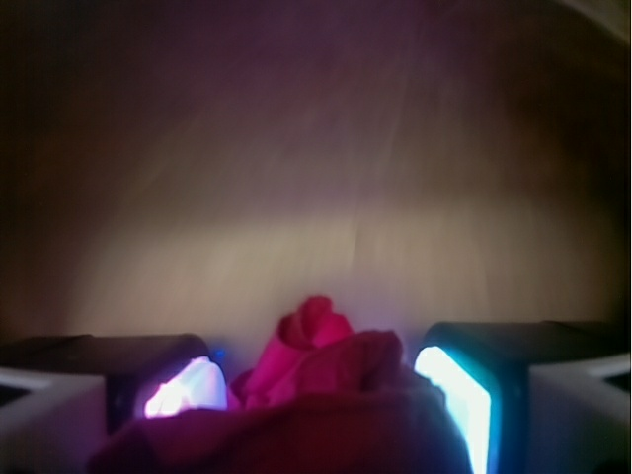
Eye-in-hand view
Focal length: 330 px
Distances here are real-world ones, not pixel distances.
point-to-point distance pixel (410,191)–pixel (559,227) ... 4.5 cm.
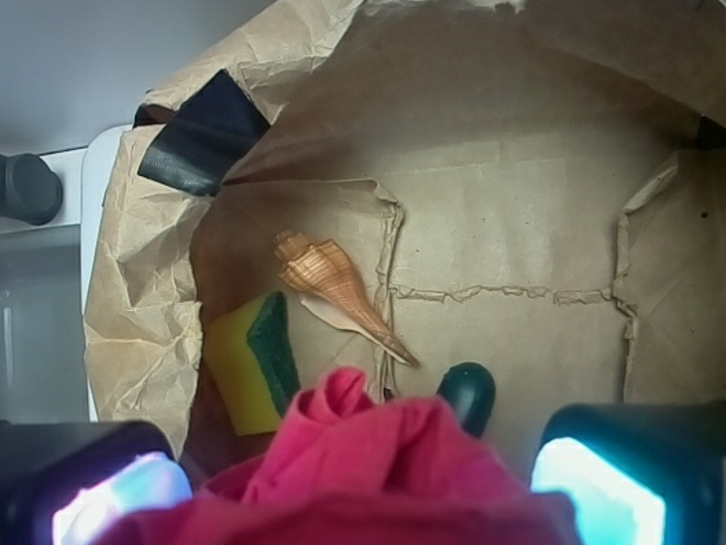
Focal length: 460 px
point-to-point distance pixel (189,167)–pixel (179,281) ... 3.5 cm.
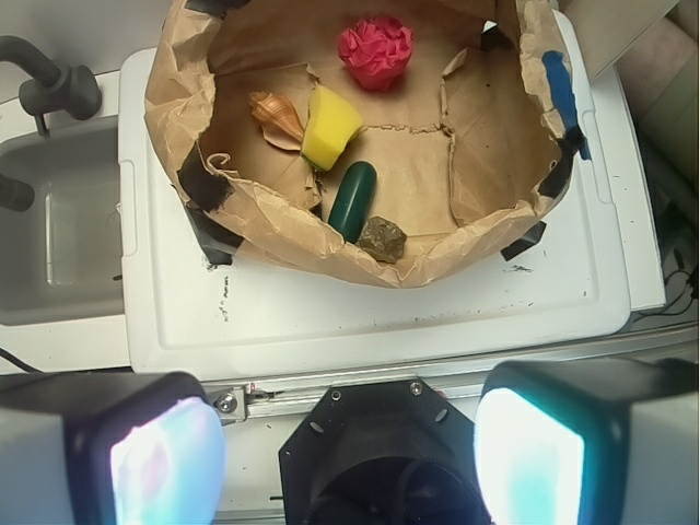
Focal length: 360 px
point-to-point distance pixel (240,81)–pixel (359,258) ... 22.1 cm.
